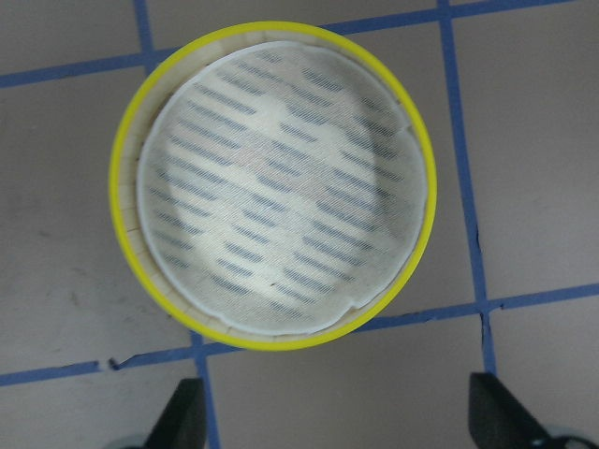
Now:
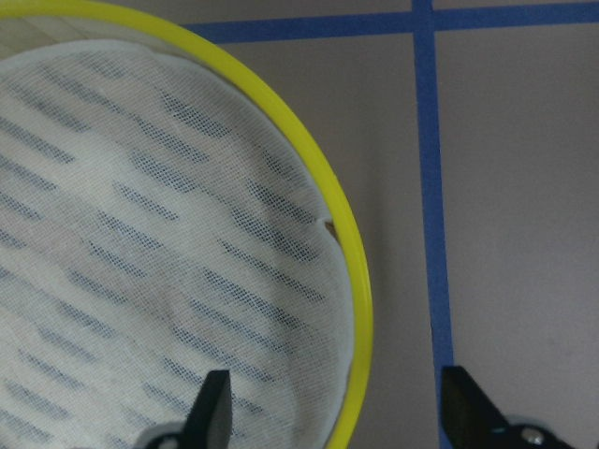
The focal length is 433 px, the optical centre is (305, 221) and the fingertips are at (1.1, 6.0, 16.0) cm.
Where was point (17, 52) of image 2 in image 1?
[227, 54]
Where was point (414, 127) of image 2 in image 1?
[443, 78]
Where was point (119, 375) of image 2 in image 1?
[289, 232]
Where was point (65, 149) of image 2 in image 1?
[251, 106]
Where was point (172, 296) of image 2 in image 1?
[316, 184]
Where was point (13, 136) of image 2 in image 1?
[221, 101]
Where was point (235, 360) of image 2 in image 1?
[354, 218]
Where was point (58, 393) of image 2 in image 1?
[255, 246]
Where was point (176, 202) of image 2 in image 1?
[315, 131]
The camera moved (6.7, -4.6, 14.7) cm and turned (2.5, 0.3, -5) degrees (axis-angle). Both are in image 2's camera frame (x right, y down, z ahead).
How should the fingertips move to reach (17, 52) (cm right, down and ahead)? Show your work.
In image 1: (227, 54)
Lens distortion: small
With the camera's turn undone = (227, 54) rotated by (-2.5, -0.3, 5) degrees = (240, 69)
Disparity in x = 240 − 17 = 223 px
Pixels from centre = 240 − 305 = -65 px
Depth = (focal length × move right − pixels from centre × move ahead) / disparity = (433 × 6.7 − (-65) × 14.7) / 223 = (2901.1 − (-955.5)) / 223 = 3856.6 / 223 = 17.3 cm
Right of the camera = (x − centre x) × depth / focal length = (17 − 305) × 17.3 / 433 = -11.5 cm
Down from the camera = (y − centre y) × depth / focal length = (52 − 221) × 17.3 / 433 = -6.8 cm
From the fingertips = (right, down, depth) − fingertips = (-11.5, -6.8, 17.3) − (1.1, 6.0, 16.0) = (-12.6, -12.8, 1.3) cm
Is that point where the fingertips would close? no
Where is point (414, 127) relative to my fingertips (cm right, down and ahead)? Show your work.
In image 1: (443, 78)
Lens distortion: small
With the camera's turn undone = (443, 78) rotated by (-2.5, -0.3, 5) degrees = (450, 111)
Disparity in x = 450 − 414 = 36 px
Pixels from centre = 450 − 305 = 145 px
Depth = (focal length × move right − pixels from centre × move ahead) / disparity = (433 × 6.7 − 145 × 14.7) / 36 = (2901.1 − 2131.5) / 36 = 769.6 / 36 = 21.4 cm
Right of the camera = (x − centre x) × depth / focal length = (414 − 305) × 21.4 / 433 = 5.4 cm
Down from the camera = (y − centre y) × depth / focal length = (127 − 221) × 21.4 / 433 = -4.6 cm
From the fingertips = (right, down, depth) − fingertips = (5.4, -4.6, 21.4) − (1.1, 6.0, 16.0) = (4.3, -10.6, 5.4) cm
Is that point where the fingertips would close? no
